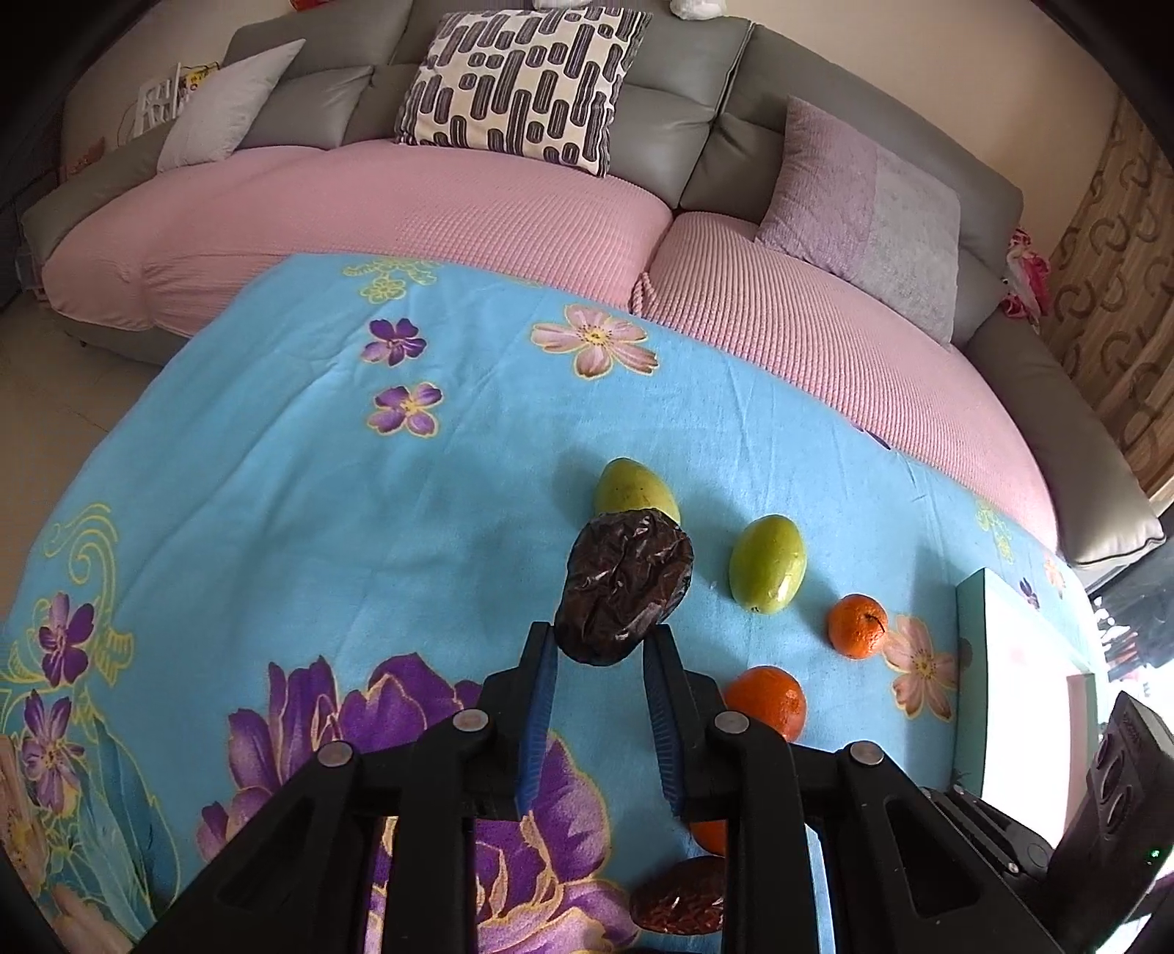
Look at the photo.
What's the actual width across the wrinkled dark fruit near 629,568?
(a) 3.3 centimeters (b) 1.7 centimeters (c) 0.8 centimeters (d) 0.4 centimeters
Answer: (a) 3.3 centimeters
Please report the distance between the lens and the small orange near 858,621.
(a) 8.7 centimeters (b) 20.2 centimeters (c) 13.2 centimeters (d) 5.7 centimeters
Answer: (b) 20.2 centimeters
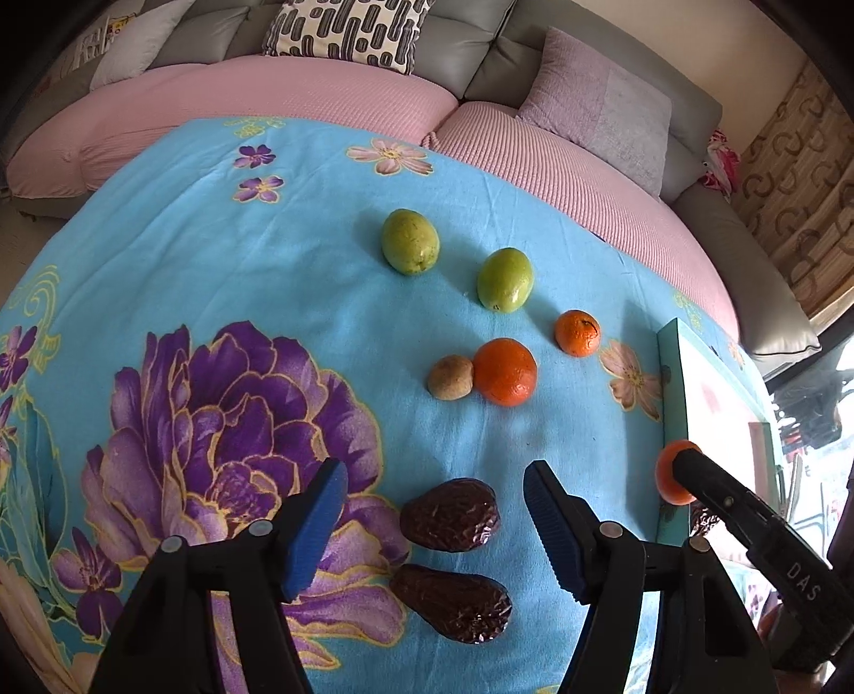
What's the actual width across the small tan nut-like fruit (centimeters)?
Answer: 2.4 centimeters
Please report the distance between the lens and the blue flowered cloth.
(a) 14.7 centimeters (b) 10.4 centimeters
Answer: (a) 14.7 centimeters
